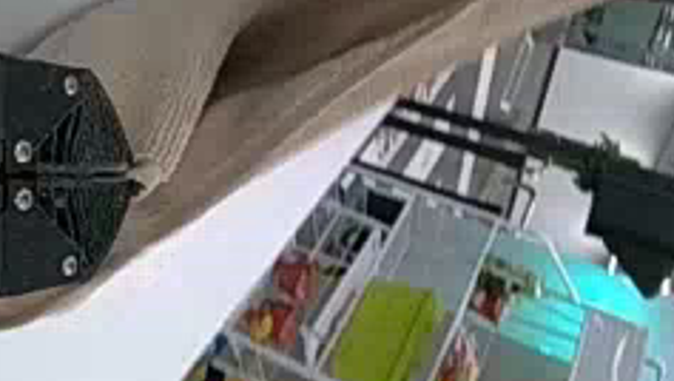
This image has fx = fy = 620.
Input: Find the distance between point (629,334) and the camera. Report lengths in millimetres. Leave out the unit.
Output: 1942
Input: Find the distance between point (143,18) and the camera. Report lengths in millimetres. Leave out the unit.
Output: 329
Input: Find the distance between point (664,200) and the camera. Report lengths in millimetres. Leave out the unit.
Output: 2029
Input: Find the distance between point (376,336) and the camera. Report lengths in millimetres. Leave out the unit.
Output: 1692
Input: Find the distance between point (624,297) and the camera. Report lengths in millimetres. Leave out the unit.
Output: 2707
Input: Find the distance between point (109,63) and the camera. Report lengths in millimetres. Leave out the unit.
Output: 311
